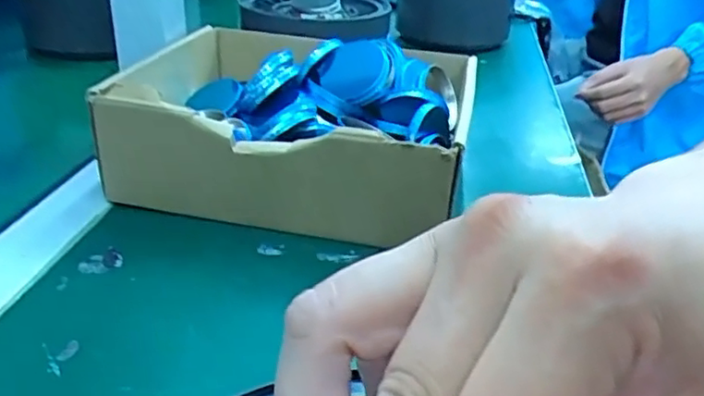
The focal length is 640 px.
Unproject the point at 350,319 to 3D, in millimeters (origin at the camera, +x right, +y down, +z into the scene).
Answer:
(0, 26, 138)

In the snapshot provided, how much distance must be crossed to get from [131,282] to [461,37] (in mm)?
551

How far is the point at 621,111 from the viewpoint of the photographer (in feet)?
3.20

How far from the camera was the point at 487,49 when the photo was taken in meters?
0.78

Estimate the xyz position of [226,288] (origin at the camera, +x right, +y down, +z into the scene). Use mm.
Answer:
(-63, 46, 323)

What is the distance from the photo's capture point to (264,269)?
0.34 metres

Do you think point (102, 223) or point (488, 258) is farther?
point (102, 223)

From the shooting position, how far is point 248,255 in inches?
13.78

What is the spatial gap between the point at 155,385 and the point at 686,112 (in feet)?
3.72

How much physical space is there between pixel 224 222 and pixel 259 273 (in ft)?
0.18

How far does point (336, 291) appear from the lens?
0.466 feet

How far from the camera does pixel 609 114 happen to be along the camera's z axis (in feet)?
3.20

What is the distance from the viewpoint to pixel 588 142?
1194 millimetres

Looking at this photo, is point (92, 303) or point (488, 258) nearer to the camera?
point (488, 258)

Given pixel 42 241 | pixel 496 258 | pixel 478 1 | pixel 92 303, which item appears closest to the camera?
pixel 496 258

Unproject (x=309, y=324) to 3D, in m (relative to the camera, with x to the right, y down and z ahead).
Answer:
(-0.009, 0.027, 0.137)

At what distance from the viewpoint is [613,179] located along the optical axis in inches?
48.44

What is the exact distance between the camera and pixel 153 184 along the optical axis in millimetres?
375

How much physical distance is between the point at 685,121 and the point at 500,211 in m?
1.17

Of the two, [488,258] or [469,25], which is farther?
[469,25]

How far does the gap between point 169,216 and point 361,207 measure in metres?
0.12

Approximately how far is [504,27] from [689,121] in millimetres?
576

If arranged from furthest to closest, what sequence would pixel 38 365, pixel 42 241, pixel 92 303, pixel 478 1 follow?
1. pixel 478 1
2. pixel 42 241
3. pixel 92 303
4. pixel 38 365
